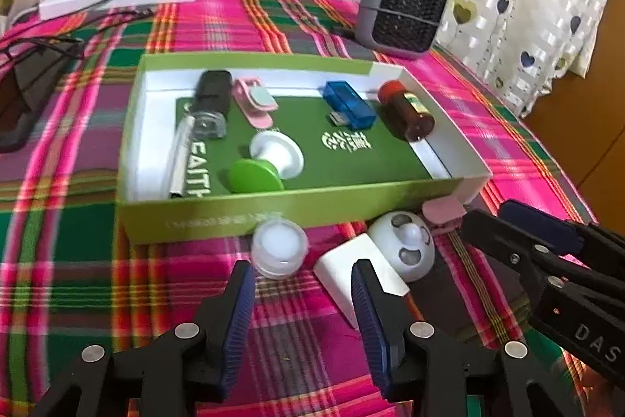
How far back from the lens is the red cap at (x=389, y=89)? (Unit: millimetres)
Around 265 millimetres.
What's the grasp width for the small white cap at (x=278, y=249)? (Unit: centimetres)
My estimate is 2.7 centimetres.
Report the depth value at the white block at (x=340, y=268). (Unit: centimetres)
Approximately 14.9 centimetres.
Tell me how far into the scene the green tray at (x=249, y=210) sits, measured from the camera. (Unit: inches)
It's 5.9 inches away.
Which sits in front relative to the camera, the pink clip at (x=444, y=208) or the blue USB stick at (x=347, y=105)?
It looks like the pink clip is nearer.
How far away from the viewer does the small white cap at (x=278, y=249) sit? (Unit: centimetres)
I'd estimate 15.1 centimetres.
